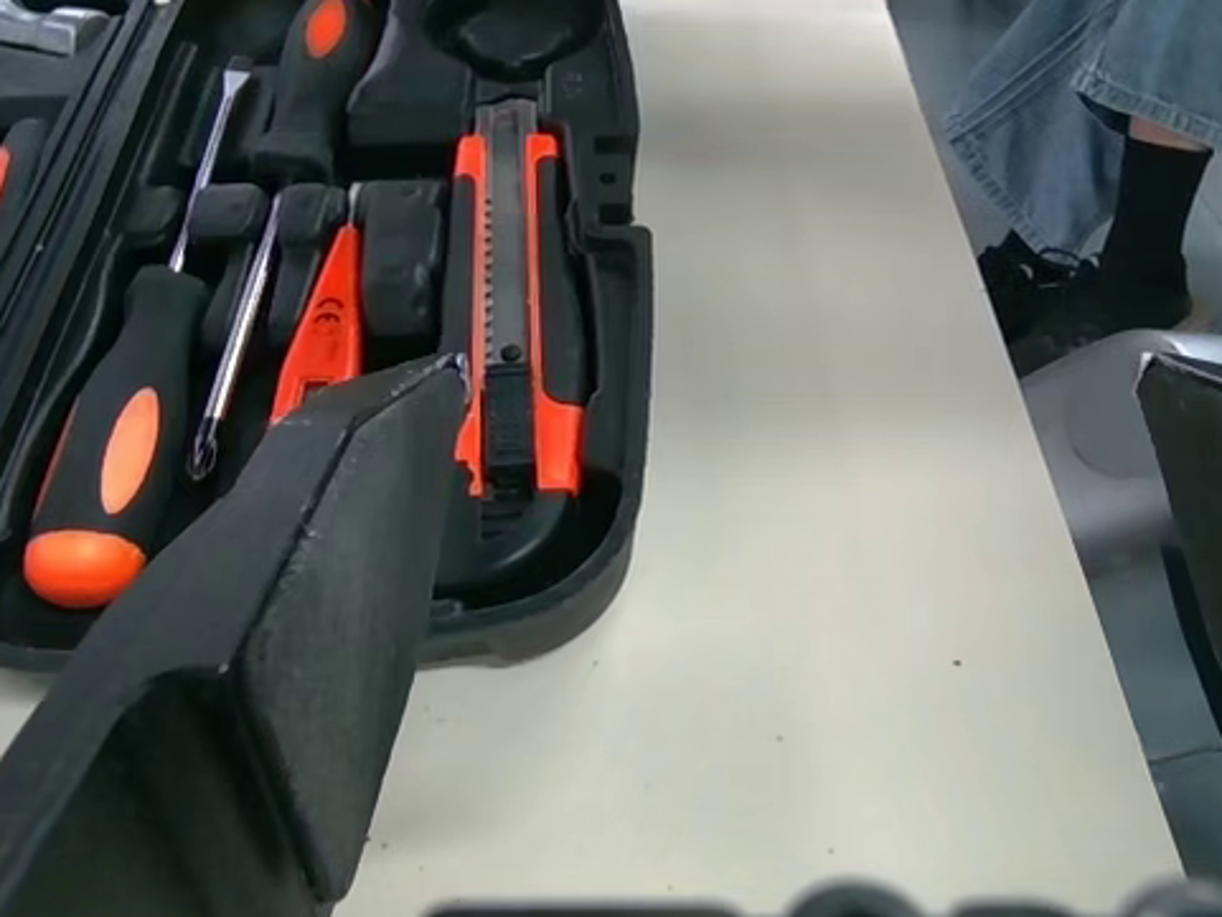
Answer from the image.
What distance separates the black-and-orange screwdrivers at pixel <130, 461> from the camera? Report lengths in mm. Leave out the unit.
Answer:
211
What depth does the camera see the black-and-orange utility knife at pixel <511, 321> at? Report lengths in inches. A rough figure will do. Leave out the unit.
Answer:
10
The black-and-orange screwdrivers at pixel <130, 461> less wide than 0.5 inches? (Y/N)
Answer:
N
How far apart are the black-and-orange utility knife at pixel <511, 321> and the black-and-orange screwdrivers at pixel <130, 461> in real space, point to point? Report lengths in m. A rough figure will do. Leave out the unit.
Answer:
0.09
